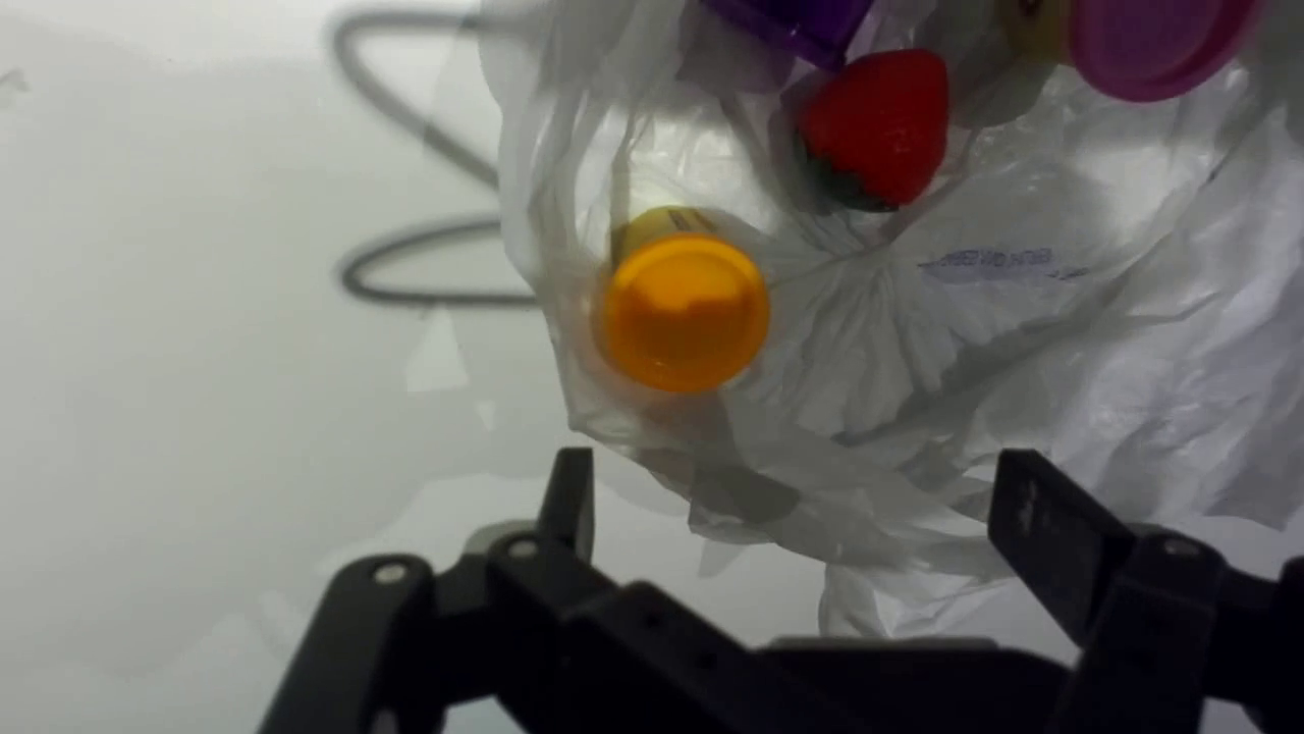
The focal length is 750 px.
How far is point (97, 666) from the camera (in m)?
0.35
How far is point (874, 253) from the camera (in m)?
0.27
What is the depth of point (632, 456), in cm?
22.5
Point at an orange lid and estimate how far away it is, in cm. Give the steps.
Position in the image: (686, 309)
Edge pixels: (603, 312), (768, 312)
Size in the image = 768 - 603 = 165 px
Real size ≈ 5.0 cm
Depth = focal length × real size / size in the image = 750 × 5.0 / 165 = 22.7 cm
